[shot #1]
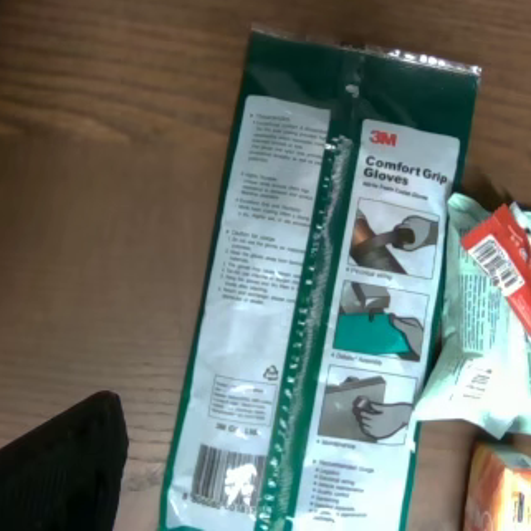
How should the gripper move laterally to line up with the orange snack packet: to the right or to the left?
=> Right
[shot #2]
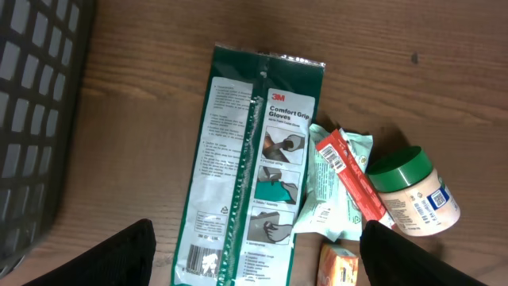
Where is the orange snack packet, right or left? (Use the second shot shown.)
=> Right
